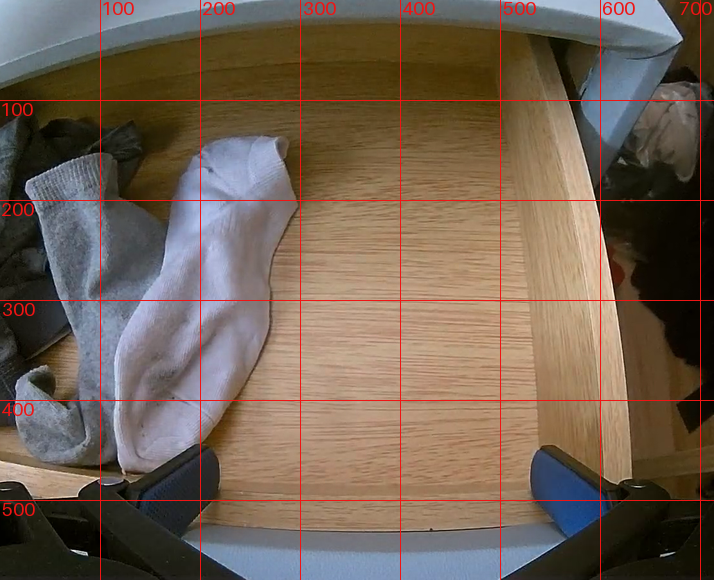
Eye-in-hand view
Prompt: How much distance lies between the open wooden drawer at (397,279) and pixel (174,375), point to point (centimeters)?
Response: ~11.4cm

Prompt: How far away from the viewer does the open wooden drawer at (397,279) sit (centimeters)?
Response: ~23.2cm

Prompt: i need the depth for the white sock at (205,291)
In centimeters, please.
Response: ~21.0cm

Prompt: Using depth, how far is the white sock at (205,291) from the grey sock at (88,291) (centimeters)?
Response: ~5.9cm

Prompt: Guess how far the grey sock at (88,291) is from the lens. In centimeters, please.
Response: ~20.1cm

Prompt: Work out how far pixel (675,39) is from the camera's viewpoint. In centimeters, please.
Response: ~13.3cm

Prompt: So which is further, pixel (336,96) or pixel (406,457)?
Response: pixel (336,96)

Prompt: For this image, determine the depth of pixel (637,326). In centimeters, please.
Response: ~43.2cm

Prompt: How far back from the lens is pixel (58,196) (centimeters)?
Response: ~19.3cm

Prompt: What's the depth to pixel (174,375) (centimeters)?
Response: ~19.6cm

